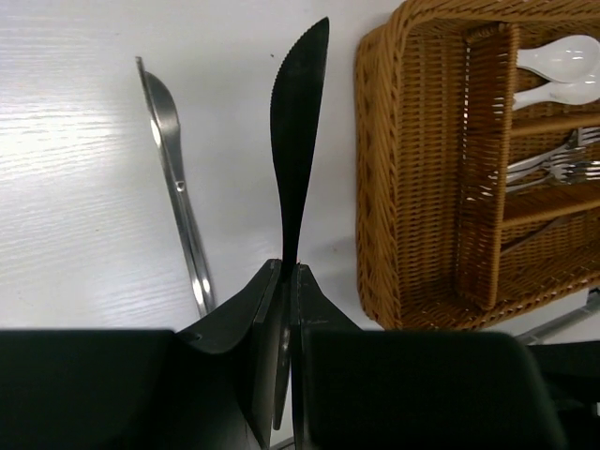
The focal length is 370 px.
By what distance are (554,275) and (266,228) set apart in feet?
1.16

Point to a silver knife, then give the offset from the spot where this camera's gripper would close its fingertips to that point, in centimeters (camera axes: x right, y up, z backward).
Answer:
(298,141), offset (0.6, 4.3, 3.7)

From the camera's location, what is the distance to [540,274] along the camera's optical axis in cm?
43.2

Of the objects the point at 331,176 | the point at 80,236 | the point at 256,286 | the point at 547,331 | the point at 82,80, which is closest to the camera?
the point at 256,286

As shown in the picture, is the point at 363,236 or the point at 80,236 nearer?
the point at 80,236

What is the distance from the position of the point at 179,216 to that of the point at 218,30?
13.6cm

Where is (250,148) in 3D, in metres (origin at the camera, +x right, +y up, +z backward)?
(-0.038, 0.062, -0.287)

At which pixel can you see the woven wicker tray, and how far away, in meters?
[422,187], 0.358 meters

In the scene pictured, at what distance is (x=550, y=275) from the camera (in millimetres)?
429

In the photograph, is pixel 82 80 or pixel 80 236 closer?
pixel 82 80

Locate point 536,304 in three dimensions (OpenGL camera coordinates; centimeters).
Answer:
(25.5, -8.2, -39.3)

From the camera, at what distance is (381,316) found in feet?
1.08

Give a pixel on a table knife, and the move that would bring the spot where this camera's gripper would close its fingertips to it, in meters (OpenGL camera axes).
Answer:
[178,187], offset (-0.084, 0.047, -0.123)

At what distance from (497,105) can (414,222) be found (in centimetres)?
12.5

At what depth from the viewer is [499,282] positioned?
42.2cm

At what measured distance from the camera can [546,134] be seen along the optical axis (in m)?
0.41

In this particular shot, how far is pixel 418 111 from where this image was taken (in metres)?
0.33

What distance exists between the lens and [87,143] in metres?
0.24

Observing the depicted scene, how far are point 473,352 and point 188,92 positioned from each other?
10.53 inches

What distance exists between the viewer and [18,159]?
230mm
